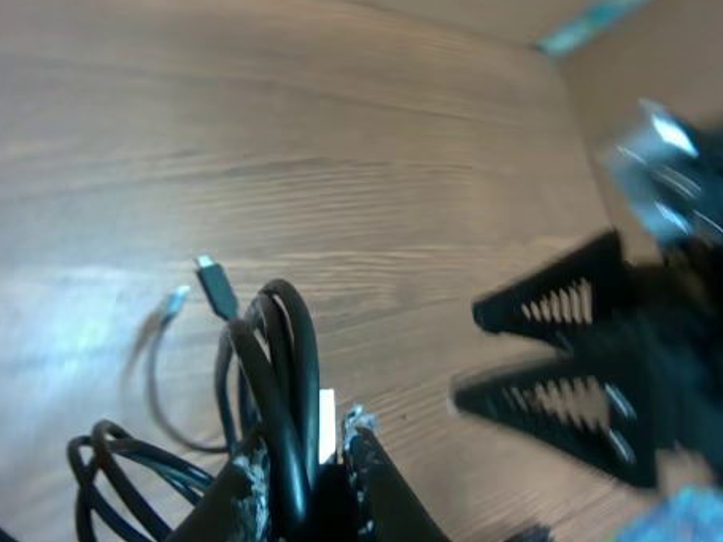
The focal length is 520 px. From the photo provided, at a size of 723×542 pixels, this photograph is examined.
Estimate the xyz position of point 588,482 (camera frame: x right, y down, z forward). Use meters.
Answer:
(0.315, 0.295, 0.745)

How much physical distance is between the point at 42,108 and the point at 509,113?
709mm

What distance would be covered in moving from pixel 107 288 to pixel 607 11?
0.959 metres

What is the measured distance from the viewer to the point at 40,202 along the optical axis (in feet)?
1.416

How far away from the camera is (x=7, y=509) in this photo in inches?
14.27

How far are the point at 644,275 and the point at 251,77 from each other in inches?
20.01

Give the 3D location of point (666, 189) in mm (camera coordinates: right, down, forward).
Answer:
(105, -28, 187)

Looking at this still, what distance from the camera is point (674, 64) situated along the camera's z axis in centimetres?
88.3

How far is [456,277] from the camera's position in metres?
0.706

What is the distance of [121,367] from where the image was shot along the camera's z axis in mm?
435

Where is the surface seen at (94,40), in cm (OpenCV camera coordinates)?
(-27.2, -23.5, 50.2)

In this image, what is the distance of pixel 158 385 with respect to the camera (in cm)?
44.9

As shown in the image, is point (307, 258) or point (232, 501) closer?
point (232, 501)

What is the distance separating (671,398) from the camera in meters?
0.187

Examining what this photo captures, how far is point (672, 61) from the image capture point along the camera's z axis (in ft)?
2.894

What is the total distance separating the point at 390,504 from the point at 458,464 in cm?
60.0

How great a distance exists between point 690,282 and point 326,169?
0.471 metres

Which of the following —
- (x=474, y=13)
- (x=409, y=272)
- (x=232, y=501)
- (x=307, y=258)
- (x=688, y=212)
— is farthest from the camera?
(x=474, y=13)

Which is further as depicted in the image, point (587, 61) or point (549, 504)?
point (587, 61)

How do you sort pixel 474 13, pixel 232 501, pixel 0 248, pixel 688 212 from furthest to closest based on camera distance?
pixel 474 13 → pixel 0 248 → pixel 688 212 → pixel 232 501

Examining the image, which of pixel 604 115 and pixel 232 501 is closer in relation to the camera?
pixel 232 501

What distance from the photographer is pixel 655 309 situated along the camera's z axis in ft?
0.666

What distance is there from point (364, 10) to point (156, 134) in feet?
1.323
